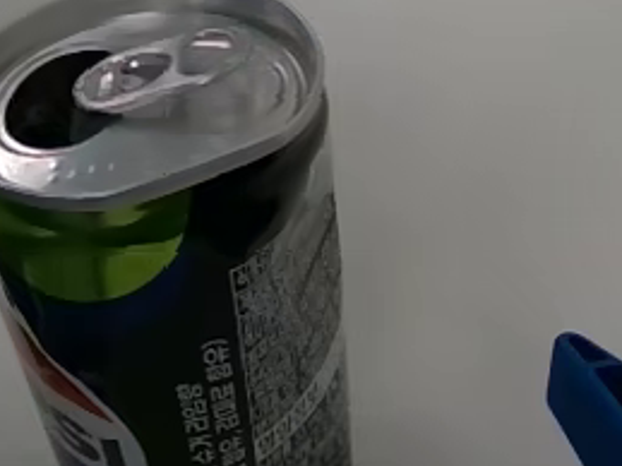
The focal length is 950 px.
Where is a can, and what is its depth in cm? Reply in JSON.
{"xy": [157, 219], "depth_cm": 11.1}
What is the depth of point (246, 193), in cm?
11.4
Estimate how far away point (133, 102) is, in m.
0.13
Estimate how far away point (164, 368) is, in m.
0.12
